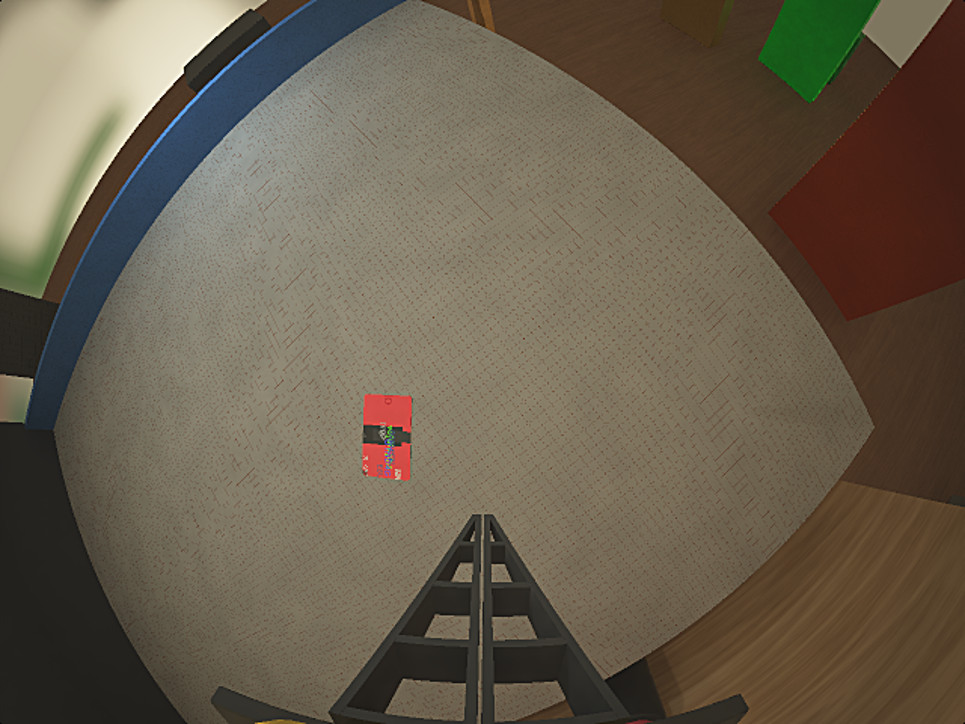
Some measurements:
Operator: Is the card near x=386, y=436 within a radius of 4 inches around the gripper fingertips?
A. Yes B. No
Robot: B
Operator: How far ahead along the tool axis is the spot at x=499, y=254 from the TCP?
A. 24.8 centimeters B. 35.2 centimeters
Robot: A
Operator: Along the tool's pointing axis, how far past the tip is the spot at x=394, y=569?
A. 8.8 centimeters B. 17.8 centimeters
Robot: B
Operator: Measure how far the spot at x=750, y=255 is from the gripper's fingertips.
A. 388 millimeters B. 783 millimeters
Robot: A
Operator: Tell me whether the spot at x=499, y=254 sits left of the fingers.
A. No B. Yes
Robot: A
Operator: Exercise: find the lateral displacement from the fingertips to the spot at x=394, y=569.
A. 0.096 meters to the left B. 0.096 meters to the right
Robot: A
